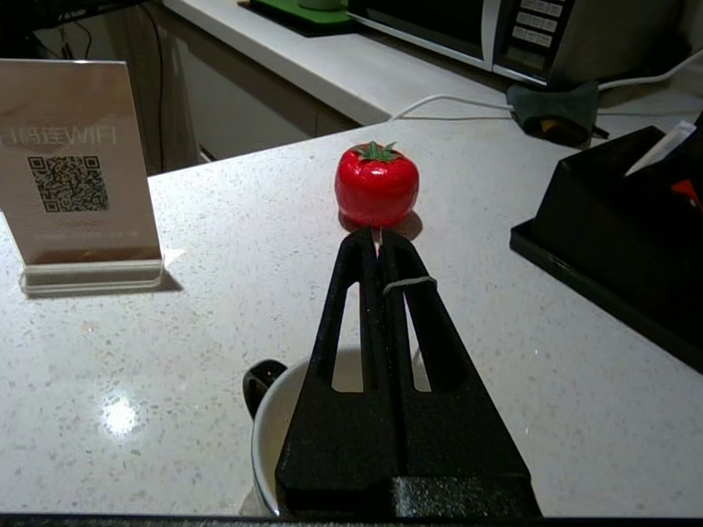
| foreground pick, the cup at pixel (267, 421) vs the spot at pixel (235, 275) | cup at pixel (267, 421) |
| camera depth of the spot at pixel (350, 170) (inches) | 16.3 |
| shallower of the spot at pixel (501, 325) and the spot at pixel (27, 124) | spot at pixel (27, 124) |
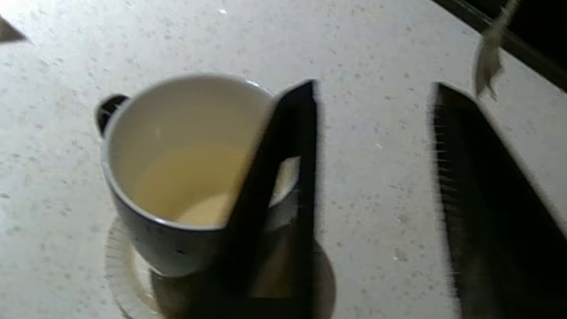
| foreground pick, the spot at pixel (214, 28) vs the spot at pixel (71, 218) | spot at pixel (71, 218) |
| camera depth of the spot at pixel (432, 60) (inches) | 18.6 |
| shallower of the spot at pixel (228, 105) and the spot at pixel (200, 0) | spot at pixel (228, 105) |
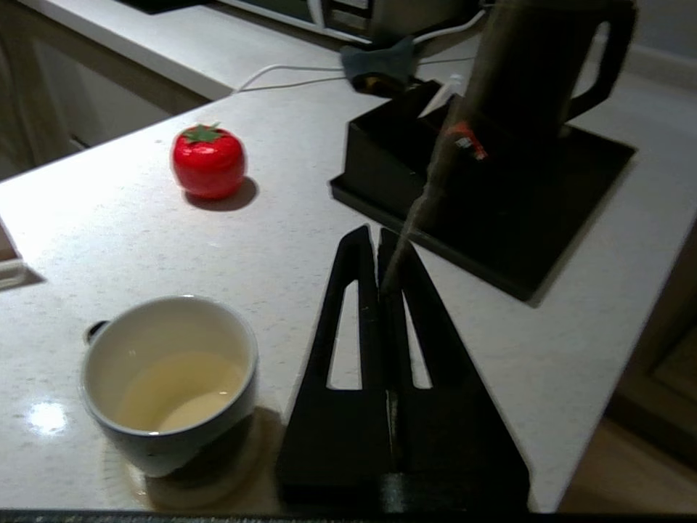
| camera depth of the black tray at pixel (523, 233) (inches) | 19.4 |
| shallower of the white counter at pixel (109, 240) and the kettle at pixel (544, 65) | white counter |
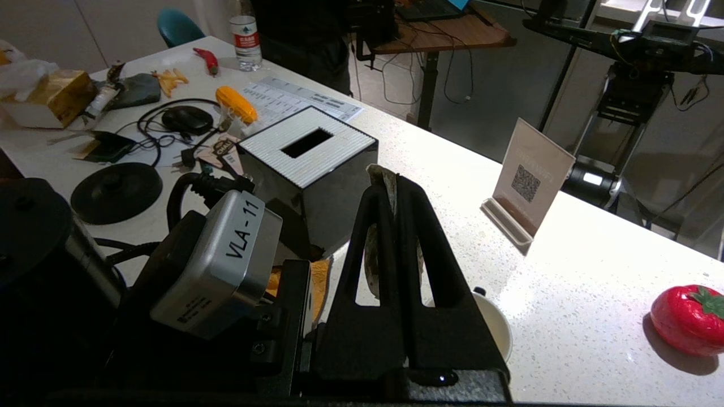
| camera depth of the tissue box at pixel (308, 152) (inches) | 18.5 |
| shallower of the spot at pixel (199, 249) and the QR-code sign at pixel (531, 181) | spot at pixel (199, 249) |
